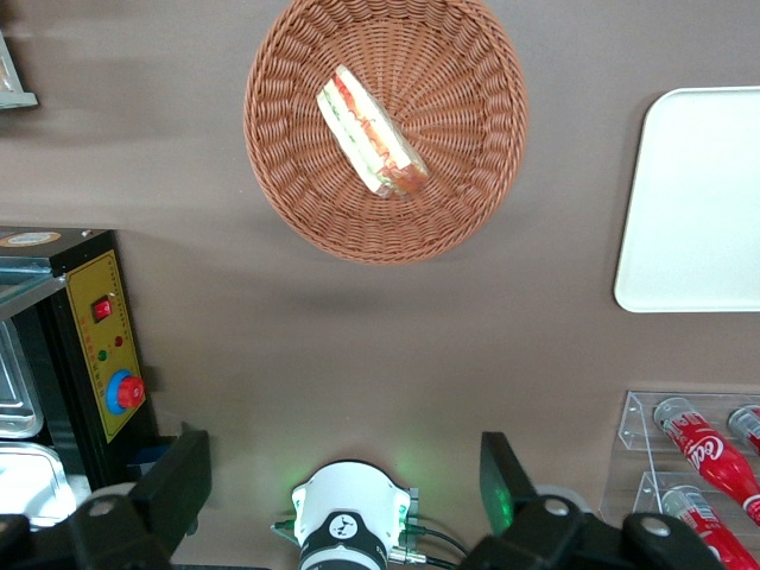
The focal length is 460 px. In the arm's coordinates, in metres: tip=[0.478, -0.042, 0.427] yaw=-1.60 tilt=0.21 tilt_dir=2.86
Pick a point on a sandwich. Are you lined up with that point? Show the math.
Sandwich: pixel (369, 132)
Going straight down, the gripper lands at: (388, 210)
Error right in the image: about -0.014 m
Error up in the image: about 0.092 m
Image right, in the arm's axes = (cos(yaw), sin(yaw)) = (cos(-1.60), sin(-1.60)) = (-0.029, -1.000)
Image up, in the arm's axes = (-sin(yaw), cos(yaw)) = (1.000, -0.029)
Move = error right * image right + error up * image up = -0.014 * (-0.029, -1.000) + 0.092 * (1.000, -0.029) = (0.092, 0.011) m
Goal = tip + move = (0.478, -0.042) + (0.092, 0.011) = (0.570, -0.031) m
Distance to move = sqrt(0.092^2 + 0.011^2) = 0.093 m
Lined up (within 0.02 m)? 0.093 >= 0.02, so no
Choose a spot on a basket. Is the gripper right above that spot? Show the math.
Basket: pixel (298, 191)
Going straight down, the gripper lands at: (388, 210)
Error right in the image: about -0.103 m
Error up in the image: about 0.024 m
Image right, in the arm's axes = (cos(yaw), sin(yaw)) = (cos(-1.60), sin(-1.60)) = (-0.029, -1.000)
Image up, in the arm's axes = (-sin(yaw), cos(yaw)) = (1.000, -0.029)
Move = error right * image right + error up * image up = -0.103 * (-0.029, -1.000) + 0.024 * (1.000, -0.029) = (0.027, 0.102) m
Goal = tip + move = (0.478, -0.042) + (0.027, 0.102) = (0.505, 0.060) m
Distance to move = sqrt(0.027^2 + 0.102^2) = 0.106 m
Lined up (within 0.02 m)? 0.106 >= 0.02, so no
